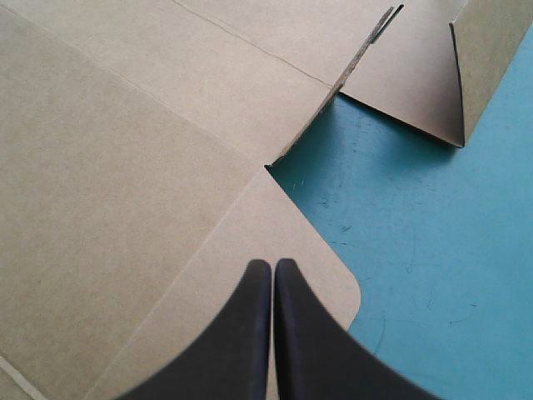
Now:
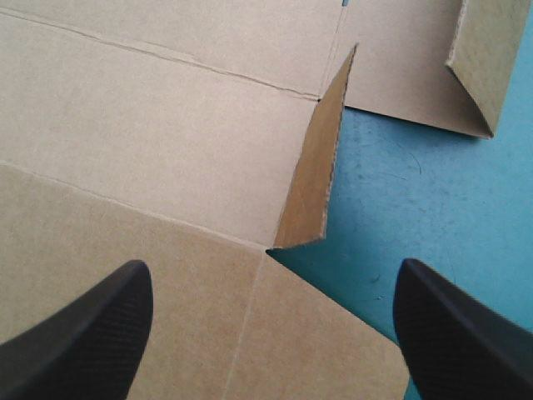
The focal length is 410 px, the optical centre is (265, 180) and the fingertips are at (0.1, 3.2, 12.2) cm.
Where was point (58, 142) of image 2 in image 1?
[123, 48]
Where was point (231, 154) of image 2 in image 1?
[258, 99]
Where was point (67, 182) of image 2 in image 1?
[117, 72]
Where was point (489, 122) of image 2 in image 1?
[466, 121]
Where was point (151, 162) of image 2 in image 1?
[192, 84]
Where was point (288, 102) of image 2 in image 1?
[314, 85]
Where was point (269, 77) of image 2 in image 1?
[304, 67]
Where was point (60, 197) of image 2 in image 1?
[105, 79]
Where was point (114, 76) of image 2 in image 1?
[186, 29]
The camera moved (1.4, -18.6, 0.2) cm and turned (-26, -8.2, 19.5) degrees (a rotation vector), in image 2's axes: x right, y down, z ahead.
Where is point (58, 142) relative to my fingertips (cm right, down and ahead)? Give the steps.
In image 1: (123, 48)
Lens distortion: small
Without the rotation = (123, 48) rotated by (26, 8.2, -19.5) degrees = (79, -127)
Disparity in y = -127 - 142 = -269 px
Pixels from centre = -127 - 180 = -307 px
Depth = (focal length * move down - pixels from centre * move ahead) / disparity = (410 * (-18.6) - (-307) * 0.2) / (-269) = (-7626 - (-61.4)) / (-269) = -7564.6 / (-269) = 28.1 cm
Right of the camera ~ -14.0 cm
Down from the camera ~ -2.6 cm
Offset = (right, down, depth) - fingertips = (-14.0, -2.6, 28.1) - (0.1, 3.2, 12.2) = (-14.1, -5.8, 15.9) cm
If I closed now, would that point be between the fingertips? no
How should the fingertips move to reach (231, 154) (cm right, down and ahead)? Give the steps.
In image 1: (258, 99)
Lens distortion: small
Without the rotation = (258, 99) rotated by (26, 8.2, -19.5) degrees = (252, -129)
Disparity in y = -129 - 154 = -283 px
Pixels from centre = -129 - 180 = -309 px
Depth = (focal length * move down - pixels from centre * move ahead) / disparity = (410 * (-18.6) - (-309) * 0.2) / (-283) = (-7626 - (-61.8)) / (-283) = -7564.2 / (-283) = 26.7 cm
Right of the camera = (x - centre x) * depth / focal length = (231 - 265) * 26.7 / 410 = -2.2 cm
Down from the camera = (y - centre y) * depth / focal length = (154 - 180) * 26.7 / 410 = -1.7 cm
Offset = (right, down, depth) - fingertips = (-2.2, -1.7, 26.7) - (0.1, 3.2, 12.2) = (-2.3, -4.9, 14.5) cm
If I closed now, would that point be between the fingertips? no
